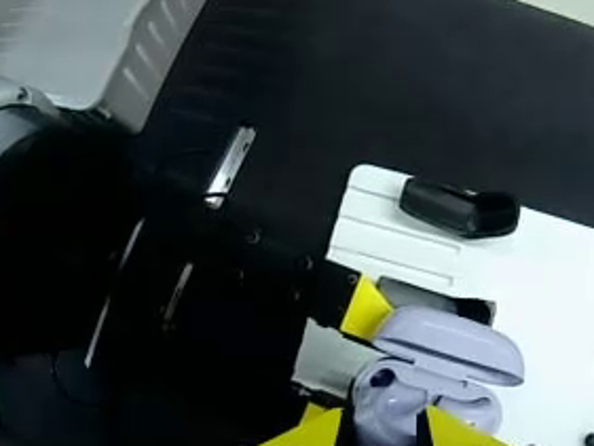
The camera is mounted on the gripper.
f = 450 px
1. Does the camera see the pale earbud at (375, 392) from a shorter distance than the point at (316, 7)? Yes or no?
yes
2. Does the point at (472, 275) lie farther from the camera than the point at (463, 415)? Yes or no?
yes
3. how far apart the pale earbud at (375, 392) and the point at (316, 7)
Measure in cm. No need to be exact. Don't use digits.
thirty centimetres
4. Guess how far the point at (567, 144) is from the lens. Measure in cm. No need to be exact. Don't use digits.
twenty-seven centimetres
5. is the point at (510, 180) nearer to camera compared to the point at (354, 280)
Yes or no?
no
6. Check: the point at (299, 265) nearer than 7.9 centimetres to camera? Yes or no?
no
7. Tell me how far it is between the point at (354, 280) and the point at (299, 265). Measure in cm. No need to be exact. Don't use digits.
two centimetres
